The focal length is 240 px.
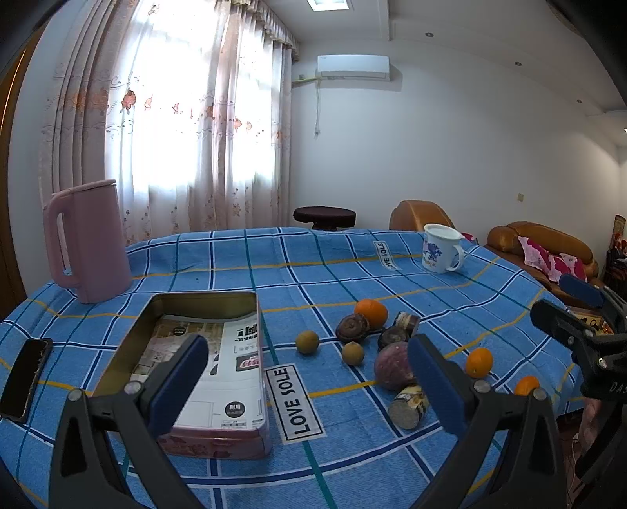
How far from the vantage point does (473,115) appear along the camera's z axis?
177.2 cm

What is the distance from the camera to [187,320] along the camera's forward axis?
0.973 feet

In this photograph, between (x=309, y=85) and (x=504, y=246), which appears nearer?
(x=504, y=246)

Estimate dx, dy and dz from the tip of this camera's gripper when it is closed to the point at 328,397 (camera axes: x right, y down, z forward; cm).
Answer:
(2.1, 8.9, 7.2)

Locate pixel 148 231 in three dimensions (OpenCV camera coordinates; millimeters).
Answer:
(-811, -186, 1029)

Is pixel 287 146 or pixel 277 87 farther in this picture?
pixel 287 146

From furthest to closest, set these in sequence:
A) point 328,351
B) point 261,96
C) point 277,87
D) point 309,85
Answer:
point 309,85 > point 277,87 > point 261,96 > point 328,351

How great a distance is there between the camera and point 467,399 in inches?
2.19

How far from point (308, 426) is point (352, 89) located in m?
2.897

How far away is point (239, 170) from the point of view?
1712mm

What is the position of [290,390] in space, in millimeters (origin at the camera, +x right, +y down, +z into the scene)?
(-15, 119, 210)

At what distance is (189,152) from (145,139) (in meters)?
0.343

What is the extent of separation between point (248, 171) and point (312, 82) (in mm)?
1461

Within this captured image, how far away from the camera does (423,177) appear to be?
2.243 metres

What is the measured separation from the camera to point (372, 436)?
159mm

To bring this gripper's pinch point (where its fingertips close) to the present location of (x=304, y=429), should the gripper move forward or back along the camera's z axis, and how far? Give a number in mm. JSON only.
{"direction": "forward", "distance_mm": 38}

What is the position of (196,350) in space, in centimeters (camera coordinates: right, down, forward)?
(-4.8, 3.6, 9.2)

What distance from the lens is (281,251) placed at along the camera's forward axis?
1.658 ft

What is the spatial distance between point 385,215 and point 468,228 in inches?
39.82

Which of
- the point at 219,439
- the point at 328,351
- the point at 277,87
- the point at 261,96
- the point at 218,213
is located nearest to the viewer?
the point at 219,439

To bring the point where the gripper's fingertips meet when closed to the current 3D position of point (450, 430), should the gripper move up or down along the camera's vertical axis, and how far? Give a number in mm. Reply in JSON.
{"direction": "down", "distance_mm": 22}

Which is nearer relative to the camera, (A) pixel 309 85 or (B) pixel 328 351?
(B) pixel 328 351

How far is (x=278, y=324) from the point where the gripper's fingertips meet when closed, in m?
0.190

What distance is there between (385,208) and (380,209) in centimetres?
5.5

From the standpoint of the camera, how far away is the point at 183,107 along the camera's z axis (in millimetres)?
998

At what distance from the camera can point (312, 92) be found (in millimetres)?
2200

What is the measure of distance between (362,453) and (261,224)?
2208 millimetres
